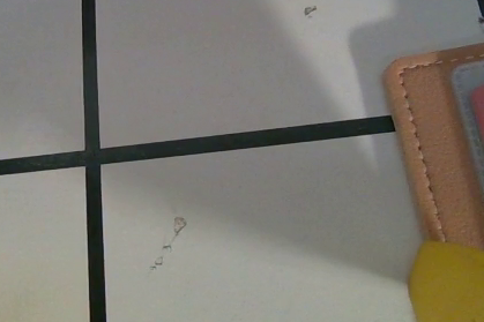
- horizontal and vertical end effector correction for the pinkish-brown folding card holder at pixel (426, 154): 5 cm to the right; 2 cm up
